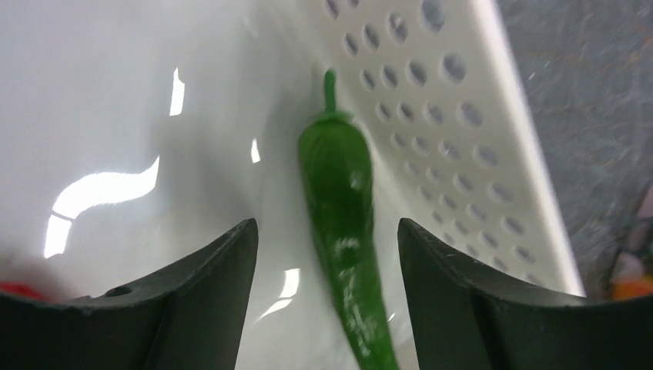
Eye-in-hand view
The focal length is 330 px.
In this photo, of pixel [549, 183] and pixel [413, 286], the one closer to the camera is pixel [413, 286].
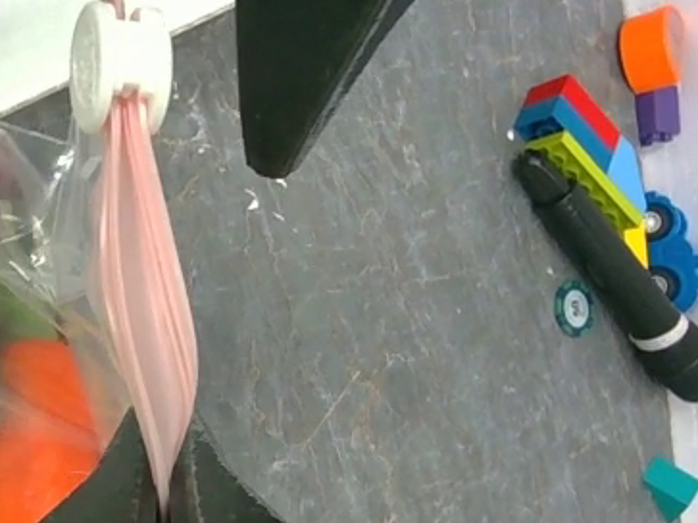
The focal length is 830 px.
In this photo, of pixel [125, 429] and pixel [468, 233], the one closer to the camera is pixel [125, 429].
